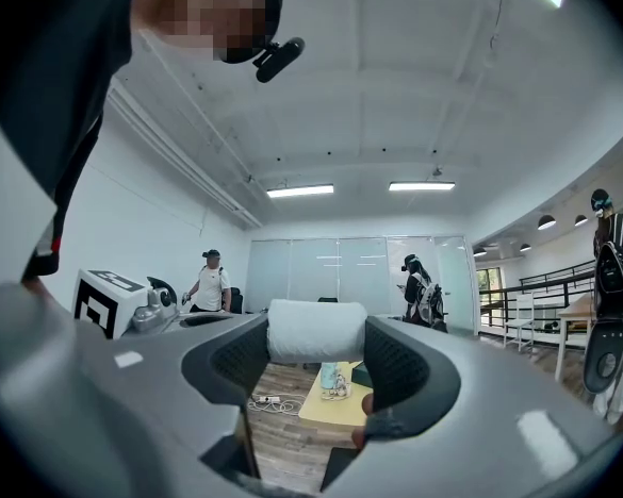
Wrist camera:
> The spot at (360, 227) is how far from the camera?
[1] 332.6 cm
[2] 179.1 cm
1
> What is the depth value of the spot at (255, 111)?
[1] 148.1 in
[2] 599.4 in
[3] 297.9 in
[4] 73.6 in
4
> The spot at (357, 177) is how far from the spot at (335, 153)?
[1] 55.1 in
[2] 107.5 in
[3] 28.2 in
3
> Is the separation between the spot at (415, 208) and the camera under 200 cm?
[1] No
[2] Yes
1
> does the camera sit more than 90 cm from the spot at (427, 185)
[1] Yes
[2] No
1
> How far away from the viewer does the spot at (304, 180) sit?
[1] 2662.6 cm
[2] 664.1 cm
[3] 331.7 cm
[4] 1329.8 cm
3
